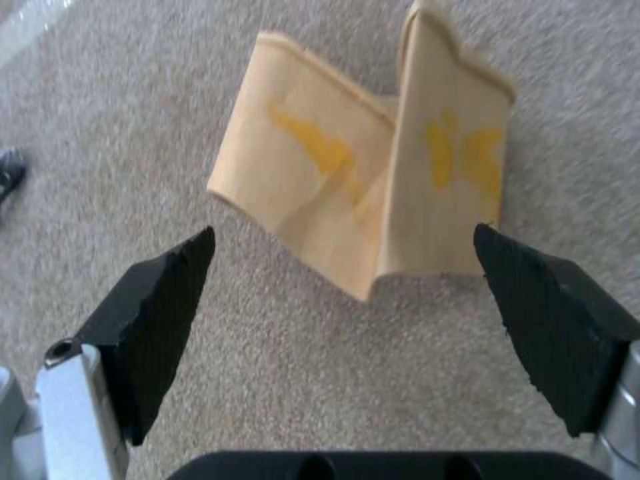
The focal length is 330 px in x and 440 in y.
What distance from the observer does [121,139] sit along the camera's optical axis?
0.879 ft

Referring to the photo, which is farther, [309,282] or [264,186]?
[309,282]

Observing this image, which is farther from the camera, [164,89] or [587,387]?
[164,89]

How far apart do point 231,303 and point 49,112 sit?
0.24m

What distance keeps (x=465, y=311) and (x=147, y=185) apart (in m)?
0.24

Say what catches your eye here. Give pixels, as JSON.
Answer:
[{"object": "small cardboard box", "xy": [367, 180]}]

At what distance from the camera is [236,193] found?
0.494 feet

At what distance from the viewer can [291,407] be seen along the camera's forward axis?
196mm

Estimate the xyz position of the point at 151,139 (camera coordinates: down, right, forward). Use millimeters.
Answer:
(-60, -138, 260)

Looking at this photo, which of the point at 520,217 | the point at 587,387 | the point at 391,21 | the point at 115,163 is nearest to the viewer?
the point at 587,387

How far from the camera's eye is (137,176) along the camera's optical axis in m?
0.26

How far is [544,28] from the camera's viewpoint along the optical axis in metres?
0.20

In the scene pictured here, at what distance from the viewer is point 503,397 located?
169 mm

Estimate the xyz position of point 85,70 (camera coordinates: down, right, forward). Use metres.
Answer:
(-0.115, -0.216, 0.293)

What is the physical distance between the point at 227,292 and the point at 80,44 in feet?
0.80

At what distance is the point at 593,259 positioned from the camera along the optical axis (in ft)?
0.56

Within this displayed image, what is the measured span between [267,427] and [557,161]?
0.20 meters

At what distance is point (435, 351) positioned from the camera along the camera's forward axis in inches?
7.14
